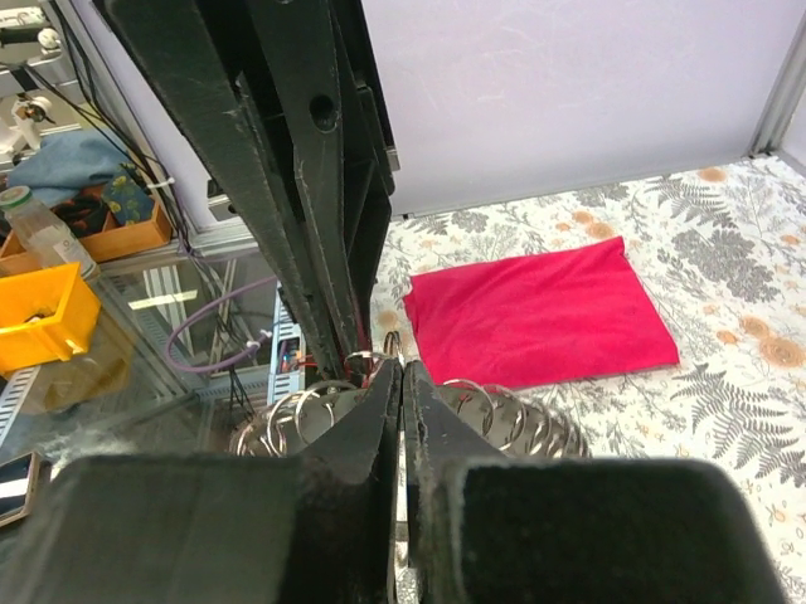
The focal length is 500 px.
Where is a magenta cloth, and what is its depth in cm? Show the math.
Location: (522, 321)
Endpoints: (417, 343), (648, 300)
Apparent size = sqrt((648 - 417)**2 + (343 - 300)**2) = 235 px
Physical size ~ 29.3 cm
Distance = focal length * physical size / apparent size = 500 * 29.3 / 235 = 62.3 cm
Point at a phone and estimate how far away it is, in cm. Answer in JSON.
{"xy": [23, 475], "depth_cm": 55.0}
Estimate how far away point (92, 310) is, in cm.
71.7
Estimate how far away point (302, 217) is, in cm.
15.6
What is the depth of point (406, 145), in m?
0.799
